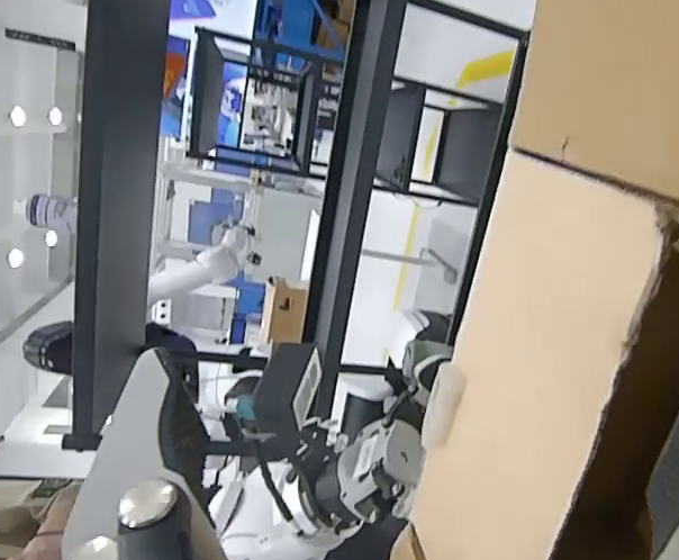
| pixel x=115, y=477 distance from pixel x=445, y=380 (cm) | 21 |
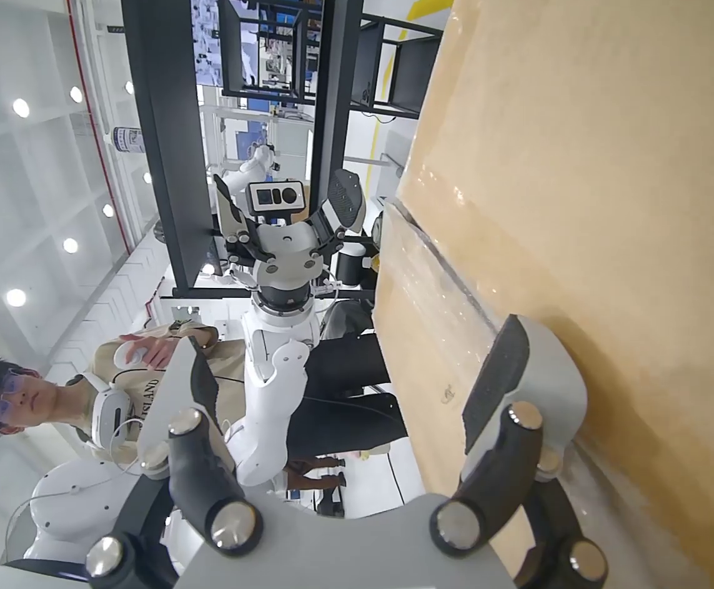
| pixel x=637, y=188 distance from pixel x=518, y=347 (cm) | 5 |
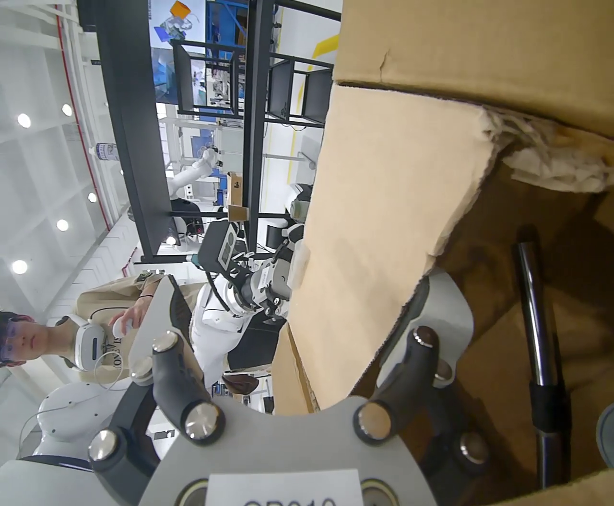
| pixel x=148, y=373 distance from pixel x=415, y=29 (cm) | 15 |
